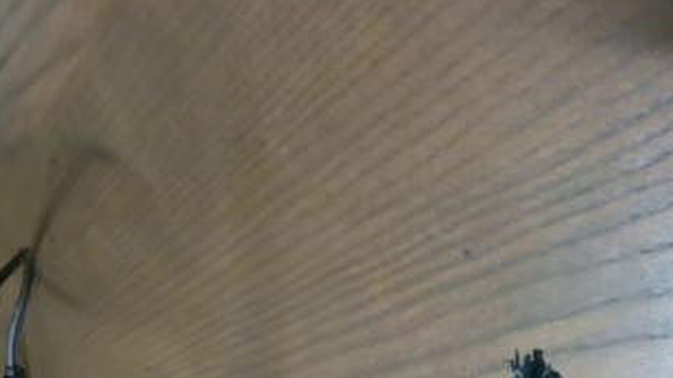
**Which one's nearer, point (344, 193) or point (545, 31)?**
point (545, 31)

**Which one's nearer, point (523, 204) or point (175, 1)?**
point (523, 204)

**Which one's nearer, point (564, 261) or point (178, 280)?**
point (564, 261)

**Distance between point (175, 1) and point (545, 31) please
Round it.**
around 0.11 metres

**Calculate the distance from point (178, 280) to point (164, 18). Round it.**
around 0.10 metres

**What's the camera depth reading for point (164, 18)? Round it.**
around 0.22 metres

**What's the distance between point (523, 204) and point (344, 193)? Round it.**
around 0.05 metres

